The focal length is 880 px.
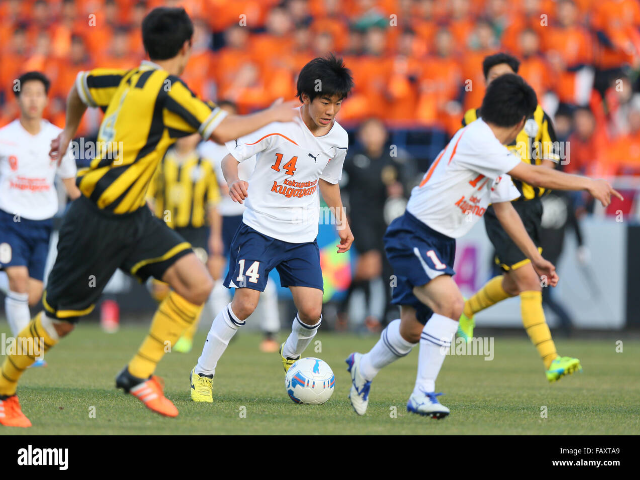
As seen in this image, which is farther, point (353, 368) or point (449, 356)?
point (449, 356)

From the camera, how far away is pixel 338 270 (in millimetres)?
12594

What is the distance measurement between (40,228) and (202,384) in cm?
318

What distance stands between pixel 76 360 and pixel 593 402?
4.92m

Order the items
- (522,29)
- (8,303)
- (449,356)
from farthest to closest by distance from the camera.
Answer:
1. (522,29)
2. (449,356)
3. (8,303)

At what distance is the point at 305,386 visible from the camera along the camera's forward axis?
5.74 m

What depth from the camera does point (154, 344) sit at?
15.5 ft

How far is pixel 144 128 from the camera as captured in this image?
455cm

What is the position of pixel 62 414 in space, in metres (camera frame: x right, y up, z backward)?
(-1.47, -1.00, -5.00)

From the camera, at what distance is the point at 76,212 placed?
15.3ft

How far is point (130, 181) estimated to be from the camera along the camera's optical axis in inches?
181

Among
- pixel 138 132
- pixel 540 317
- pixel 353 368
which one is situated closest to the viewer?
pixel 138 132

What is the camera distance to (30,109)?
7.97m

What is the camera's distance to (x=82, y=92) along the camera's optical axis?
4.77 m

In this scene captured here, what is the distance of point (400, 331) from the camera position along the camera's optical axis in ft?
18.3

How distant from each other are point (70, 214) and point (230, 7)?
42.1ft

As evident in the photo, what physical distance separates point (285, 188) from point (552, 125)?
2535 millimetres

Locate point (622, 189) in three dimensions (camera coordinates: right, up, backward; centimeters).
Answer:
(413, 69, -1194)

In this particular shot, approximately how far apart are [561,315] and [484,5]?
22.7 ft

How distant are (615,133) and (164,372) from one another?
337 inches

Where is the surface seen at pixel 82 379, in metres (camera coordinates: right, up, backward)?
(-1.89, -1.11, -6.95)

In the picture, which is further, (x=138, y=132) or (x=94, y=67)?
(x=94, y=67)

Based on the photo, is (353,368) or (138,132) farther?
(353,368)
